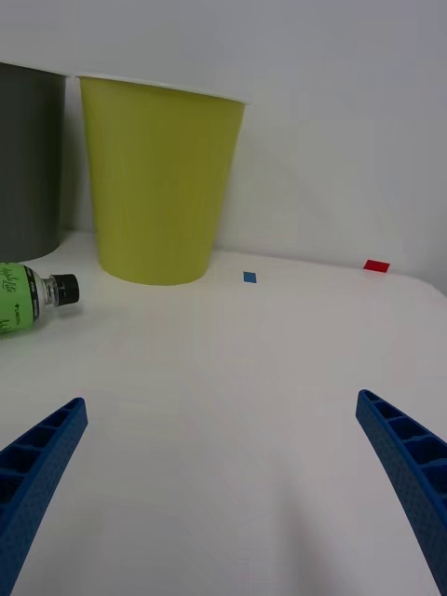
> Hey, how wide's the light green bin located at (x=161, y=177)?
16.9 cm
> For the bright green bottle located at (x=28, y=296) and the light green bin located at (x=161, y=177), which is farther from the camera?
The light green bin
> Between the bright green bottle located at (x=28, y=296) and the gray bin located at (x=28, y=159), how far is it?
19.9 cm
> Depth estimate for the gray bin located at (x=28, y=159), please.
42.7 cm
